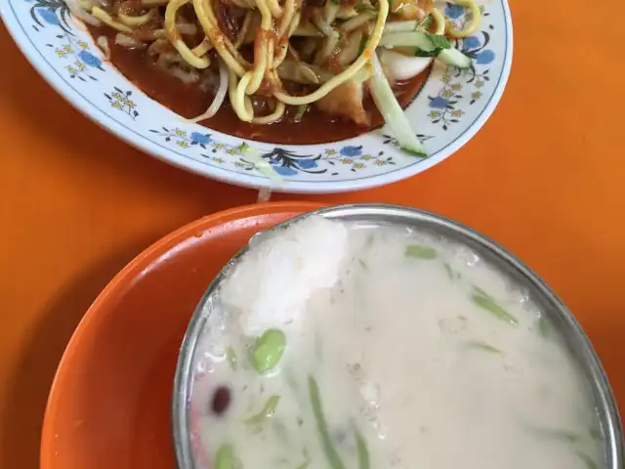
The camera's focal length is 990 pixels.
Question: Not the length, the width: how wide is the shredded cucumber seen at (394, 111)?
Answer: 0.8cm

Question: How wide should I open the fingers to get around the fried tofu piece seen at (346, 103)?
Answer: 2.1cm

